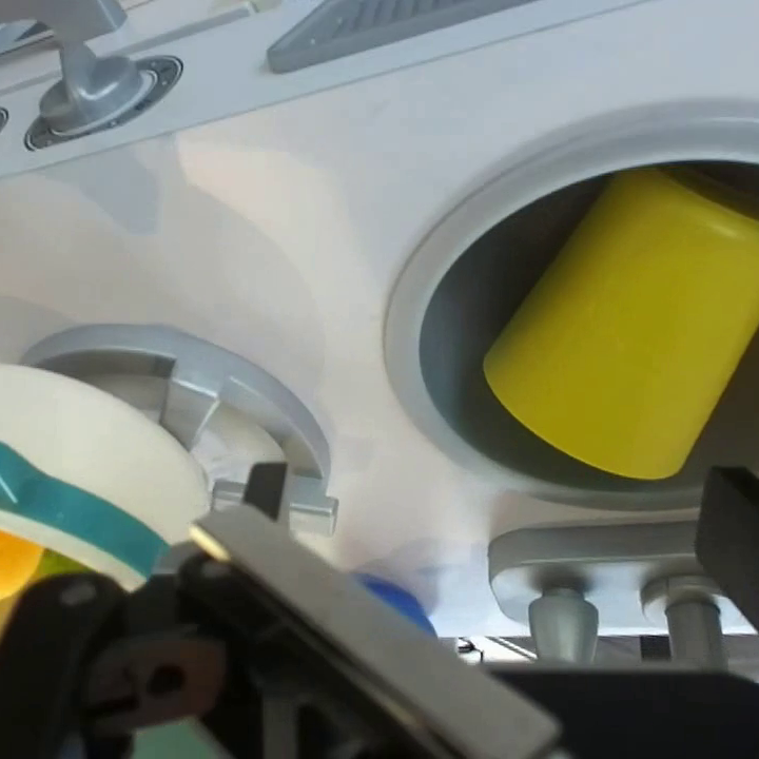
If this photo were mirrored left to right, would the yellow cup end up on the left half?
yes
If a printed copy of the photo were rotated by 180 degrees once, where would the yellow cup be, right or left?
left
